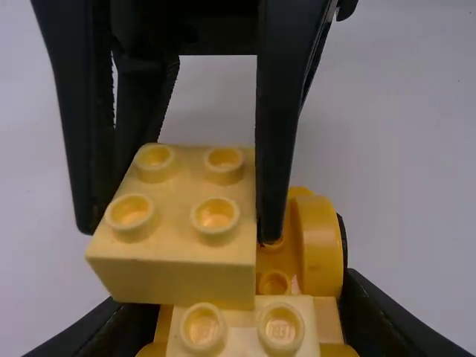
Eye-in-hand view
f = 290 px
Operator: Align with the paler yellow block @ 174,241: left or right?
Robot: Should be left.
